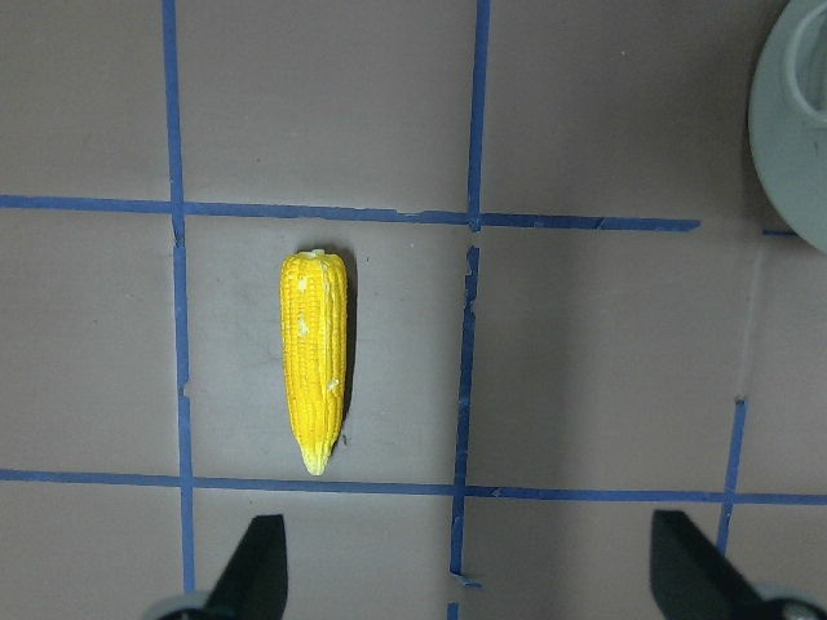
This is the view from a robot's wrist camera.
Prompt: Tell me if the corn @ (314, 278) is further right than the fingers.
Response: no

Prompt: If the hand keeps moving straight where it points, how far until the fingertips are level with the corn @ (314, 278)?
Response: roughly 0.290 metres

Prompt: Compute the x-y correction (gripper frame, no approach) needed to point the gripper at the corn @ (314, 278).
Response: left 0.090 metres; up 0.050 metres

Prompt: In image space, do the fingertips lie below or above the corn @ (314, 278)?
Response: below

